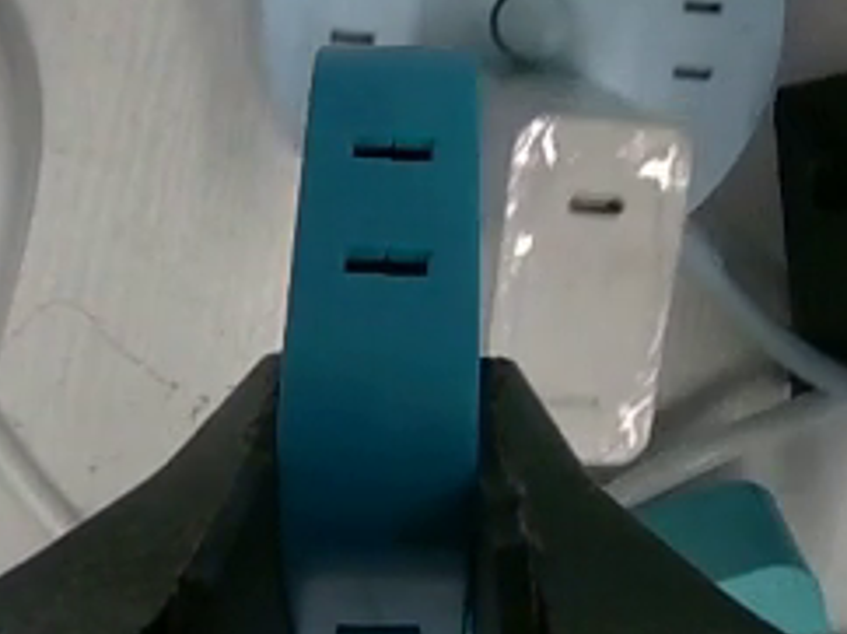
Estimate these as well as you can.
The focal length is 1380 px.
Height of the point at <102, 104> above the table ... 0.0 cm.
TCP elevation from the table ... 14.1 cm.
